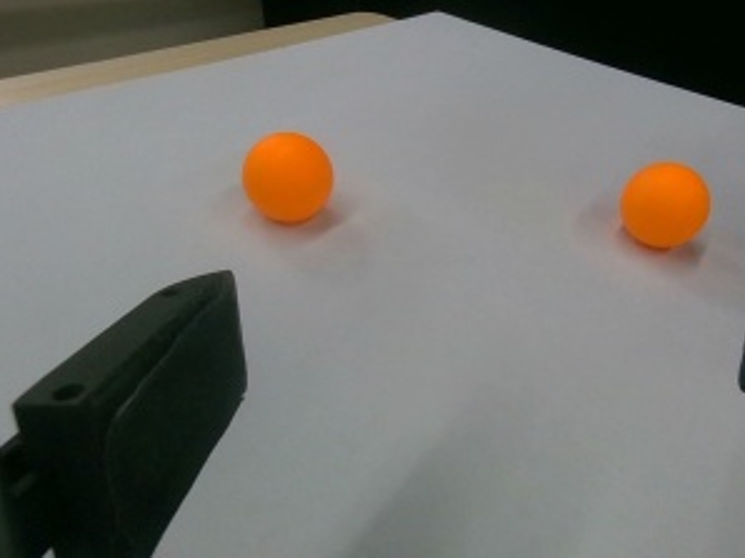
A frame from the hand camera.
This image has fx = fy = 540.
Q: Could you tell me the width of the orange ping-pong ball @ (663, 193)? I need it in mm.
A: around 38 mm
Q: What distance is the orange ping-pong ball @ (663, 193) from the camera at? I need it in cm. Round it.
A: around 24 cm
